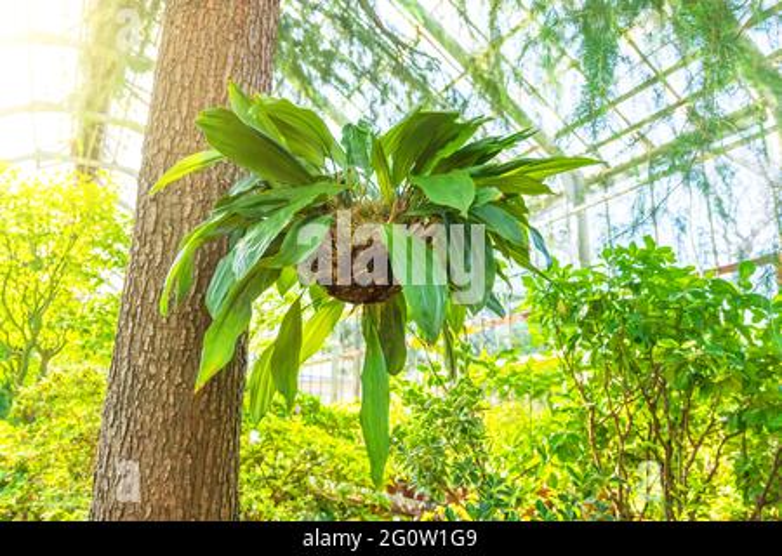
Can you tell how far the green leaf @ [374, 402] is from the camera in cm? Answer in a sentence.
Seen from the camera, the green leaf @ [374, 402] lies at a depth of 165 cm.
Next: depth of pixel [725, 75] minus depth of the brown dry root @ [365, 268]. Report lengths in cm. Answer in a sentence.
From the camera, pixel [725, 75] is more distant than the brown dry root @ [365, 268] by 65 cm.
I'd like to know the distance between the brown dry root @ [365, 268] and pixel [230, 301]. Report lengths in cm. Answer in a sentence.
The estimated distance from pixel [230, 301] to the brown dry root @ [365, 268] is 29 cm.
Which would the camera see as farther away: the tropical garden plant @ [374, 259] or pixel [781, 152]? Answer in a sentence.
Checking the tropical garden plant @ [374, 259] against pixel [781, 152], the farther from the camera turns out to be pixel [781, 152].
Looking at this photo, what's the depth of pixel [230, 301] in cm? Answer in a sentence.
Relative to the camera, pixel [230, 301] sits at a depth of 164 cm.
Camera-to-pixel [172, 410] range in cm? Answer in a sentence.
The camera depth at pixel [172, 410] is 173 cm.
